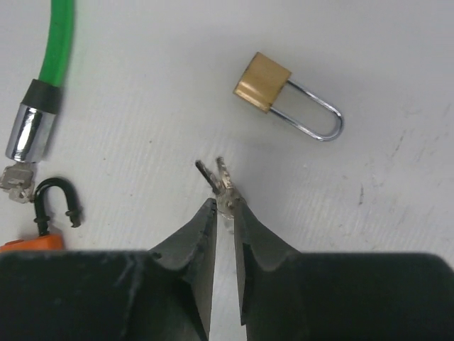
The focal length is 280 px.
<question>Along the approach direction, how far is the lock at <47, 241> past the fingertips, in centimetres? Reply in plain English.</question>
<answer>The remaining forward travel before the fingers are even with the lock at <47, 241> is 0.7cm.</answer>
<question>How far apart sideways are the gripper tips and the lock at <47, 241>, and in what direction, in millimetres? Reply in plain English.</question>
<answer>The sideways correction needed to align the end effector with the lock at <47, 241> is 131mm to the left.</answer>
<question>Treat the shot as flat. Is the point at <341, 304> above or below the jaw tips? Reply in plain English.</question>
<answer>In the shot, the point at <341, 304> is below the jaw tips.</answer>
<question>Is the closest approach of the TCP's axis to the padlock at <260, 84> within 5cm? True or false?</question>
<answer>true</answer>
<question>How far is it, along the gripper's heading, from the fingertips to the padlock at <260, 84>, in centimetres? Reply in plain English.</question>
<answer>The axial distance from the jaws to the padlock at <260, 84> is 7.2cm.</answer>
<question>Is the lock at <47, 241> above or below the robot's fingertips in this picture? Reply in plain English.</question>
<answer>In the picture, the lock at <47, 241> is below the robot's fingertips.</answer>
